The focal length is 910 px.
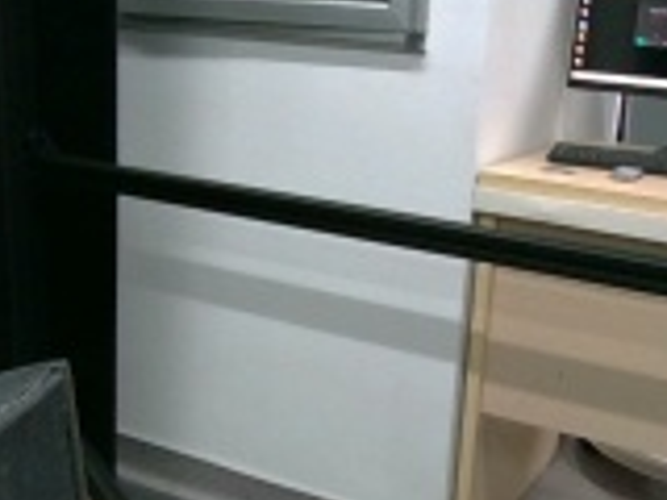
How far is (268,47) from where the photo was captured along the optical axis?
1578mm

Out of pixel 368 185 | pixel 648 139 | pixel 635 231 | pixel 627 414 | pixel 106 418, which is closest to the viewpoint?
pixel 635 231

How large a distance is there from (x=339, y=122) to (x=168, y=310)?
0.55m

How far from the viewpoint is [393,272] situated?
1542 millimetres

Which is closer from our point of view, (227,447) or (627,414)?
(627,414)

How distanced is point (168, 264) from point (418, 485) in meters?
0.64

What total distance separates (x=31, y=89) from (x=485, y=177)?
2.432ft

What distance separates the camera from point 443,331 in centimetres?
151.3

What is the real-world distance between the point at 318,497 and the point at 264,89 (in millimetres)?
759

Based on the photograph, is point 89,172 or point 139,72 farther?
point 139,72

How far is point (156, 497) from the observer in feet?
6.05

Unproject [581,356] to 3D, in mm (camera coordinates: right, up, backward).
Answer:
(402, -172, -1425)

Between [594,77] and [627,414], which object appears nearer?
[627,414]

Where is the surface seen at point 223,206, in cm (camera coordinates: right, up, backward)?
(-15.2, 5.9, -132.4)

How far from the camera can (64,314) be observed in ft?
5.34

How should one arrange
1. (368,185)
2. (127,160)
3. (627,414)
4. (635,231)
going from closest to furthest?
(635,231)
(627,414)
(368,185)
(127,160)

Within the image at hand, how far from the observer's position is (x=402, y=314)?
5.073 feet

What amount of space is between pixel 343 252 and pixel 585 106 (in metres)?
0.67

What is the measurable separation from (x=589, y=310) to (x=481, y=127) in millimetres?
335

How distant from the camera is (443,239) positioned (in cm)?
114.7

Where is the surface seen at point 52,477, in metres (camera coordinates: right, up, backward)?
(-0.027, -0.022, -0.088)

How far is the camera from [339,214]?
1217 millimetres

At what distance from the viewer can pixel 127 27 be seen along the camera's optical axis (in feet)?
5.69
